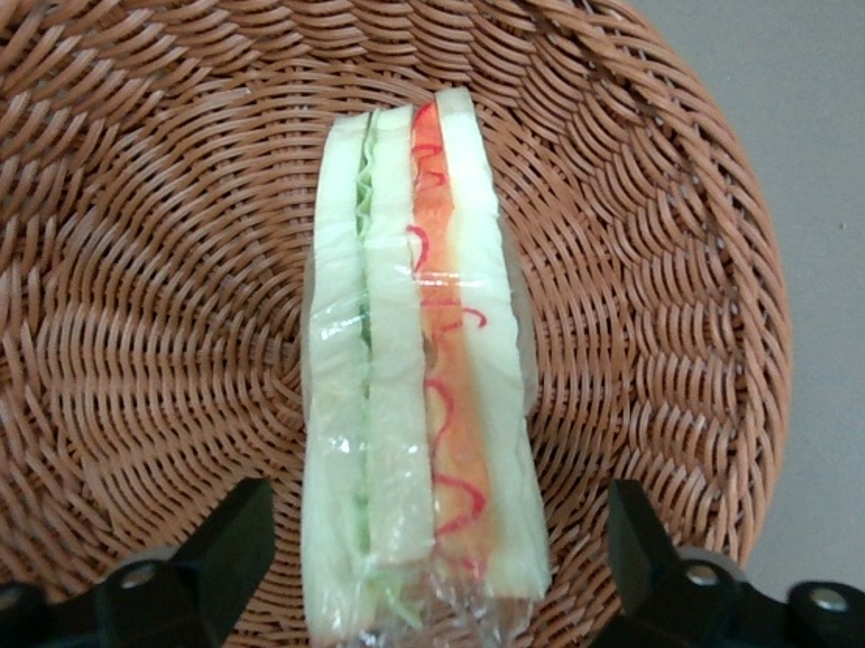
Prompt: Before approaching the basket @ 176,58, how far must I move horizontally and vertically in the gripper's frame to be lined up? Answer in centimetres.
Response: left 9.0, up 12.4

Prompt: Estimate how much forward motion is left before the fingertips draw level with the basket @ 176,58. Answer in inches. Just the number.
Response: 2.2

